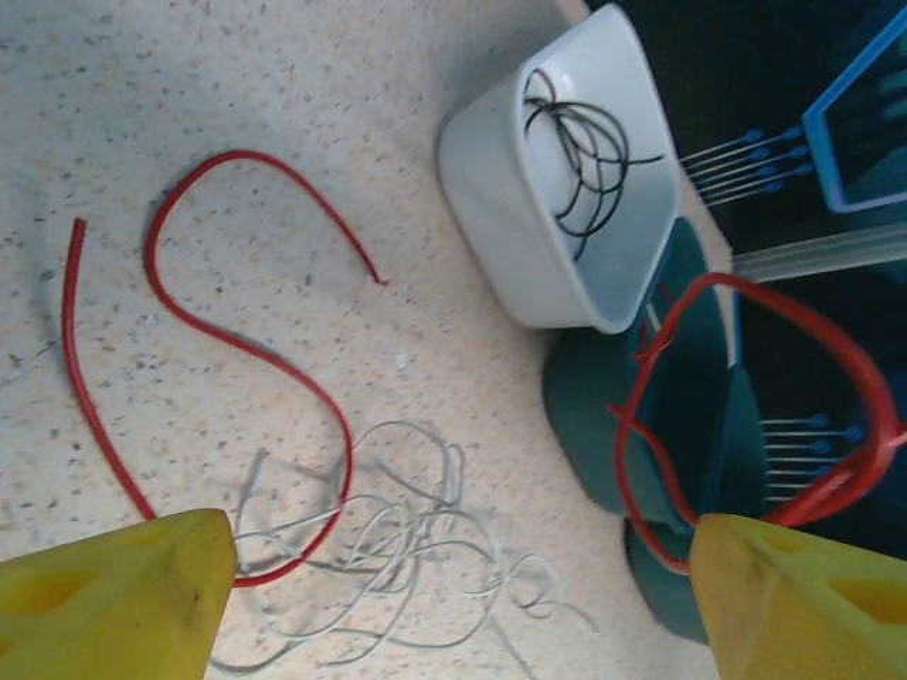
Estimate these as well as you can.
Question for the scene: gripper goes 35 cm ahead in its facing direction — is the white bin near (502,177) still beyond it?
No

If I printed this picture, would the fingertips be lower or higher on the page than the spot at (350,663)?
Higher

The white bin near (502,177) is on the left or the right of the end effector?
right

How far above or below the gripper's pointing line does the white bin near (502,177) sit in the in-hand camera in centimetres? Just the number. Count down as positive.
-1.9

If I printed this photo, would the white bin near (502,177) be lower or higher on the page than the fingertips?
Higher

